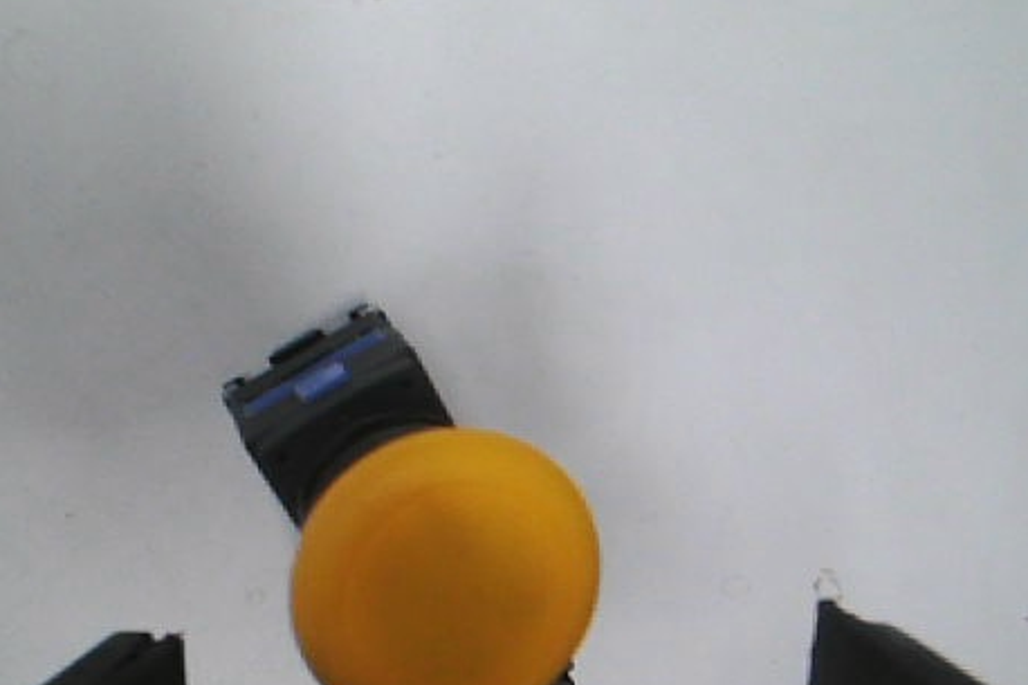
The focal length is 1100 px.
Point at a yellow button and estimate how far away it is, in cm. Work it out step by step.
Position in the image: (447, 562)
Edge pixels: (292, 581), (595, 581)
Span in pixels = 595 - 292 = 303 px
Actual span ~ 3.7 cm
Depth = focal length * actual span / span in pixels = 1100 * 3.7 / 303 = 13.4 cm
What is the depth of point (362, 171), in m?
0.187
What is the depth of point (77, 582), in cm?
19.2
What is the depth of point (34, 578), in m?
0.190
